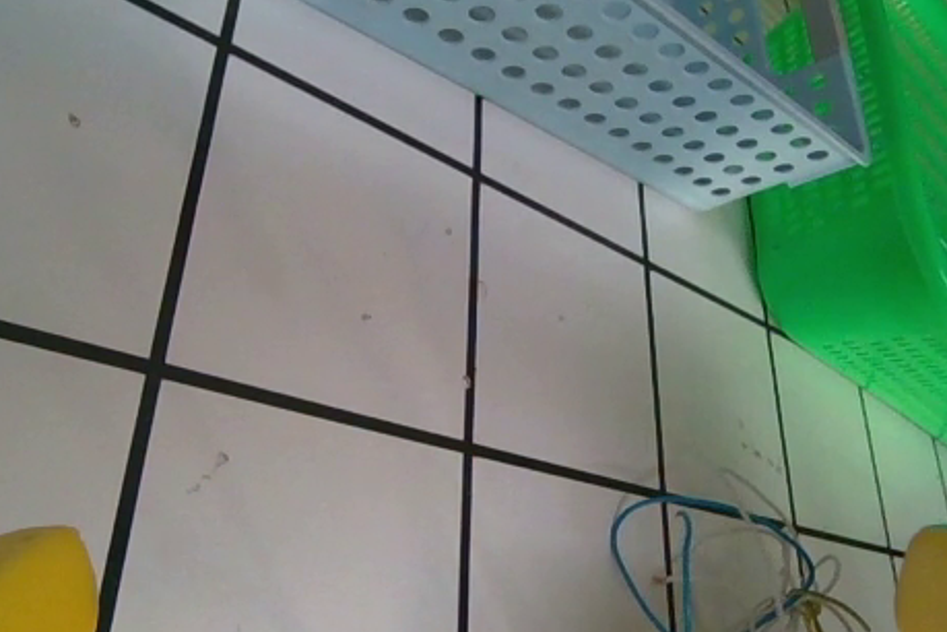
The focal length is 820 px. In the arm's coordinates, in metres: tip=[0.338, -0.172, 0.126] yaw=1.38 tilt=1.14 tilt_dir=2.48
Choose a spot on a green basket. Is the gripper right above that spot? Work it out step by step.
Green basket: at (941, 273)
Going straight down, the gripper lands at: (100, 625)
Error right in the picture ~ 0.263 m
Error up in the picture ~ 0.137 m
Picture right, in the arm's axes = (cos(yaw), sin(yaw)) = (cos(1.38), sin(1.38)) = (0.190, 0.982)
Picture up, in the arm's axes = (-sin(yaw), cos(yaw)) = (-0.982, 0.190)
Move = error right * picture right + error up * picture up = 0.263 * (0.190, 0.982) + 0.137 * (-0.982, 0.190) = (-0.085, 0.284) m
Target = tip + move = (0.338, -0.172) + (-0.085, 0.284) = (0.253, 0.112) m
Distance to move = sqrt((-0.085)**2 + 0.284**2) = 0.296 m
Lined up (within 0.02 m)? 0.296 >= 0.02, so no
